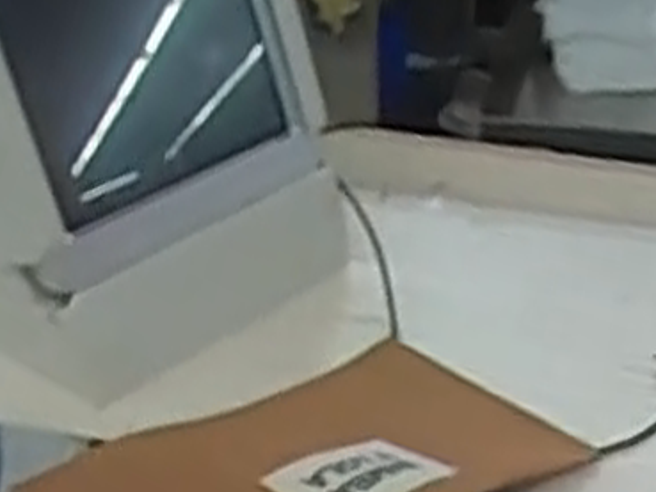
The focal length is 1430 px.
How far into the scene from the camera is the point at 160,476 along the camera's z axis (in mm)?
479

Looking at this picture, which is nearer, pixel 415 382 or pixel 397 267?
pixel 415 382

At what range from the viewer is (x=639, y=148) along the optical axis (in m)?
1.664

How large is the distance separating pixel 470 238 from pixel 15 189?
21.5cm

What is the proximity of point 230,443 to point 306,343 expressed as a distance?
0.354ft

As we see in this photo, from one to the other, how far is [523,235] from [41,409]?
238mm

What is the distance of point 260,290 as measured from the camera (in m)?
0.591

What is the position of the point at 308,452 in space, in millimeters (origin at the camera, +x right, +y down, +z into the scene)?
(-7, 72, 499)

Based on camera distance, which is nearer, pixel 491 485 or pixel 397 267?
pixel 491 485

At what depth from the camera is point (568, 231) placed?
675mm

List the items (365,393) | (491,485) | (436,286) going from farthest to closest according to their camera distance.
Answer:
(436,286), (365,393), (491,485)

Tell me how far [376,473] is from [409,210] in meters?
0.219

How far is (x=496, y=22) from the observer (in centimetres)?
291.1

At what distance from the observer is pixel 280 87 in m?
0.620

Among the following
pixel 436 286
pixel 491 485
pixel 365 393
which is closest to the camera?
pixel 491 485

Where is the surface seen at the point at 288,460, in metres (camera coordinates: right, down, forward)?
(-0.013, 0.074, 0.491)

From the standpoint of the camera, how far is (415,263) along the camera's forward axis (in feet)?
2.085

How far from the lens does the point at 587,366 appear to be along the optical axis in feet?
1.909

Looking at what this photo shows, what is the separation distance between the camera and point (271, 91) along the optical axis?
0.617 metres

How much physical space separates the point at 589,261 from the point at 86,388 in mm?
235

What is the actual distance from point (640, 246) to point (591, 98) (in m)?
1.081

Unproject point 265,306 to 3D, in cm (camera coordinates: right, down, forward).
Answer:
(-2.5, 2.5, 59.2)
